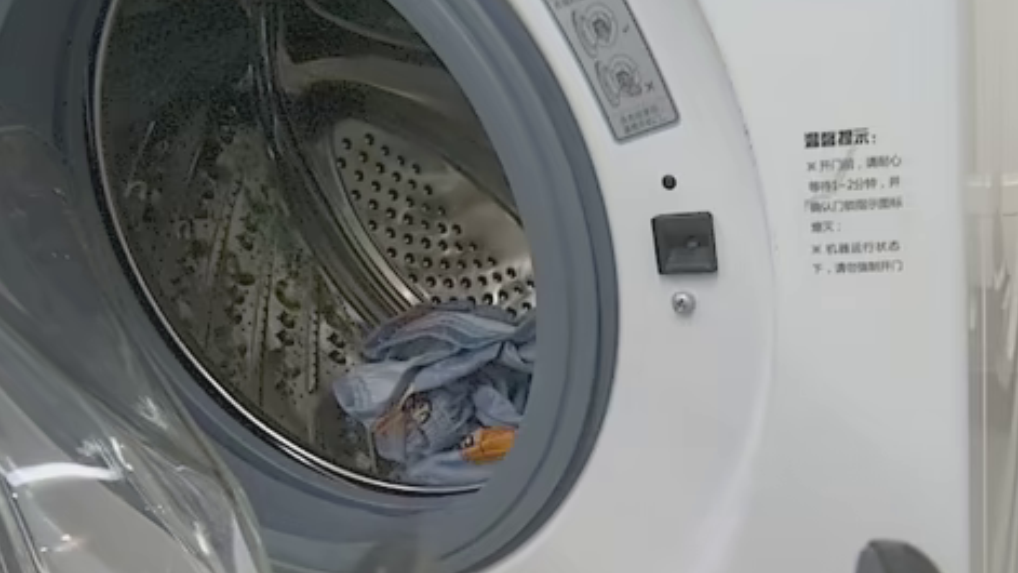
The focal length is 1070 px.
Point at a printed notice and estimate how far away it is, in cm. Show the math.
Position in the image: (848, 154)
Edges: (852, 128), (857, 275)
Apparent size = √((857 − 852)² + (275 − 128)²) = 147 px
Actual size ≈ 4.5 cm
Depth = focal length × actual size / apparent size = 1070 × 4.5 / 147 = 32.8 cm
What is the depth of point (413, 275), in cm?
79.7
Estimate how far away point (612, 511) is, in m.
0.433
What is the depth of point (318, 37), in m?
0.712
